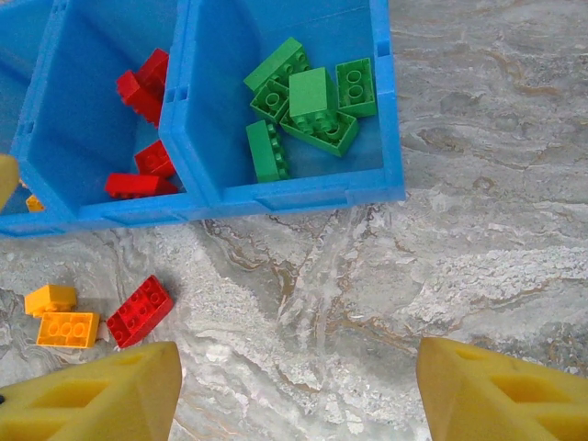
(1) Turned upside down by a half turn, would the image show the red block @ (150, 303) in its right half?
Solution: yes
(2) When laying out callouts, which side of the red block @ (150, 303), right or left, is nearer the gripper?
Solution: right
